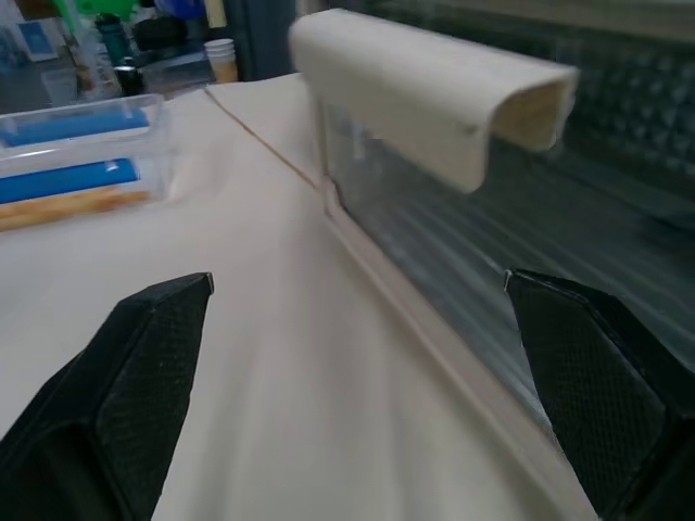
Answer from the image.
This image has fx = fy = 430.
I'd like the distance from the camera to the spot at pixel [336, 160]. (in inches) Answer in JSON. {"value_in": 11.4}
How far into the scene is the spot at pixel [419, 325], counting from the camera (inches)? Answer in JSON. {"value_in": 8.5}
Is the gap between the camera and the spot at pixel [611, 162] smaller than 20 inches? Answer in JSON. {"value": true}
